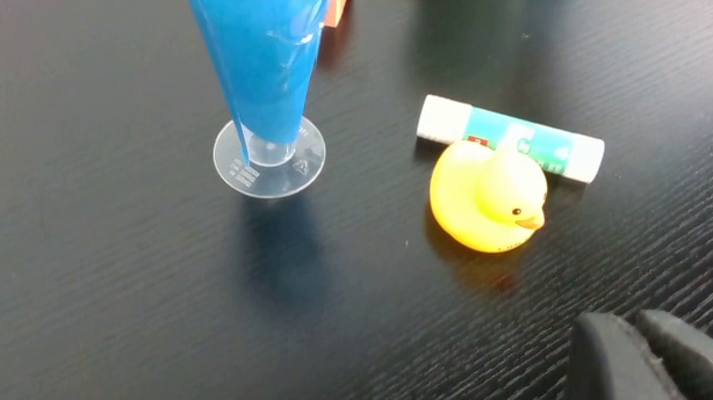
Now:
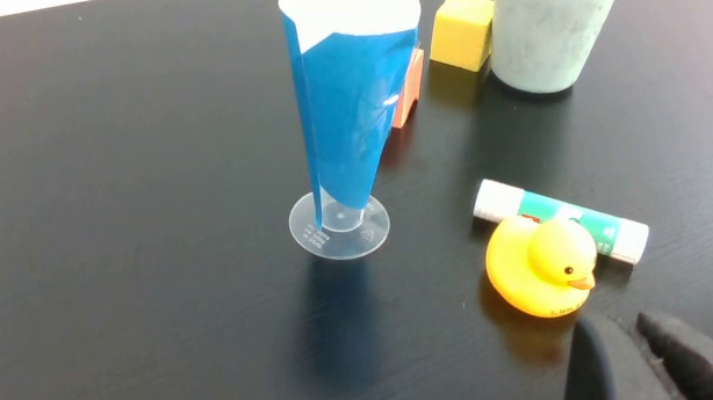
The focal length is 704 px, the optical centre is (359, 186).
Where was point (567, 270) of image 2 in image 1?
[515, 211]
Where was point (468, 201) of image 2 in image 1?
[412, 116]
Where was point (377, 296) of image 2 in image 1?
[314, 240]
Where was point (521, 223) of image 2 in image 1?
[468, 150]
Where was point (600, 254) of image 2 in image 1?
[552, 175]
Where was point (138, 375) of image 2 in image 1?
[55, 354]
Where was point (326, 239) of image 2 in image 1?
[256, 176]
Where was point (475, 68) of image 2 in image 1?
out of view
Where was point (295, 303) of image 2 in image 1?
[224, 255]
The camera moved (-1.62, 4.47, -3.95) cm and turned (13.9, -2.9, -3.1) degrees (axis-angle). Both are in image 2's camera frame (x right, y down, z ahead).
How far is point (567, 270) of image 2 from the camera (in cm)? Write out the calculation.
Same point in image 1: (515, 211)
Lens distortion: small
Without the rotation = (515, 211) rotated by (-13.9, 2.9, 3.1) degrees = (554, 399)
Disparity in y = 399 - 270 = 129 px
Pixels from centre = 399 - 186 = 213 px
Depth = (focal length · move down - pixels from centre · move ahead) / disparity = (704 · 4.47 - 213 · (-3.95)) / 129 = (3146.88 - (-841.35)) / 129 = 3988.23 / 129 = 30.9 cm
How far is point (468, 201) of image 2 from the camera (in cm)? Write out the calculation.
Same point in image 1: (412, 116)
Lens distortion: small
Without the rotation = (412, 116) rotated by (-13.9, 2.9, 3.1) degrees = (448, 292)
Disparity in y = 292 - 201 = 91 px
Pixels from centre = 292 - 186 = 106 px
Depth = (focal length · move down - pixels from centre · move ahead) / disparity = (704 · 4.47 - 106 · (-3.95)) / 91 = (3146.88 - (-418.7)) / 91 = 3565.58 / 91 = 39.2 cm
